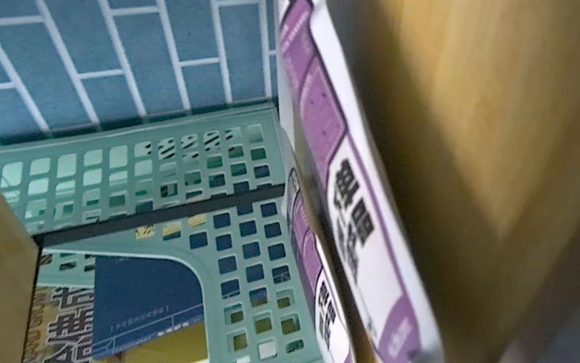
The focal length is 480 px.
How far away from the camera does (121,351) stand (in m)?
0.502

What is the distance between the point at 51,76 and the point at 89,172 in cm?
8.6

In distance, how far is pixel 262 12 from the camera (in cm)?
44.7

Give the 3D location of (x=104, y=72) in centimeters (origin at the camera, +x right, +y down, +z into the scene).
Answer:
(-15.9, -9.5, 48.3)

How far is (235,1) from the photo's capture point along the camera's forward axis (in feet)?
1.426

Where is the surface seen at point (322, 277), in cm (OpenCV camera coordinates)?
(1.8, 4.0, 23.2)

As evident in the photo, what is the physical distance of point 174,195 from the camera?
49.0 centimetres

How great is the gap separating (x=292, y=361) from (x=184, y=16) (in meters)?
0.281

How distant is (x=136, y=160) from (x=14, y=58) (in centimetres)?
12.4

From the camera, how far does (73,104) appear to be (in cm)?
51.0

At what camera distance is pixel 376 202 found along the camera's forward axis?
0.107 meters

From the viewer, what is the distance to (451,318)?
4.65 inches

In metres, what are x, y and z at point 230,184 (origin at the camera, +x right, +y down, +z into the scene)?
(-0.049, 0.000, 0.489)

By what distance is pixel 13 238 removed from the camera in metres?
0.316

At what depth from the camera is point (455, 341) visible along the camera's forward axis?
12.0 cm
